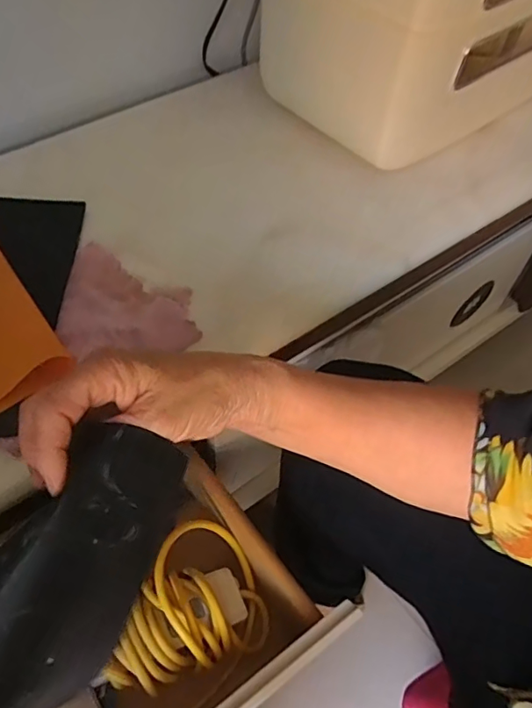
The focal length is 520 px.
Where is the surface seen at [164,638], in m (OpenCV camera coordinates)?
(-0.092, 0.256, 0.426)

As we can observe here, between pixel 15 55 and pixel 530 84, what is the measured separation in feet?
1.857

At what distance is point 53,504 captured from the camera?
0.740 feet

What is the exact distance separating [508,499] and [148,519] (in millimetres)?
355

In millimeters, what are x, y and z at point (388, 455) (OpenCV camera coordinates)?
(75, 67, 327)

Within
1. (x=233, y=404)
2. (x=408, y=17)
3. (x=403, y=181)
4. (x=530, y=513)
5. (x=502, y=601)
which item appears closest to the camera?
(x=233, y=404)

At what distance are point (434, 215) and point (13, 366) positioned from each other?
1.362 ft

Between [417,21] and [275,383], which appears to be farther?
[417,21]

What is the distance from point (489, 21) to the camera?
1.543 ft

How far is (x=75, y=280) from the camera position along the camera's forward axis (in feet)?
1.383

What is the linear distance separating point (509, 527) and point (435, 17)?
0.385 meters

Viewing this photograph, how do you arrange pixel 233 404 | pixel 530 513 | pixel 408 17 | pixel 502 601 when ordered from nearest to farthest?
pixel 233 404, pixel 530 513, pixel 502 601, pixel 408 17

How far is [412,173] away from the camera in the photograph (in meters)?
0.543

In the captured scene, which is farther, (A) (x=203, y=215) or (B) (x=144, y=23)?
(B) (x=144, y=23)

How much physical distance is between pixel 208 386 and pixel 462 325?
25.79 inches

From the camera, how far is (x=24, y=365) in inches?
14.00

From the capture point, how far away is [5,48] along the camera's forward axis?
58.8cm

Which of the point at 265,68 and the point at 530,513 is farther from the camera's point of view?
the point at 265,68

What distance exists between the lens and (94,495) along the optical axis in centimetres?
23.7

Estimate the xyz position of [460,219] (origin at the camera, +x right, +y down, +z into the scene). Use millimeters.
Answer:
(191, -127, 559)

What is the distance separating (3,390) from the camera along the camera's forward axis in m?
0.345

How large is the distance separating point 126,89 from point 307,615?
0.617 meters

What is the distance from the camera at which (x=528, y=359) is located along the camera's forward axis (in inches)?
56.20
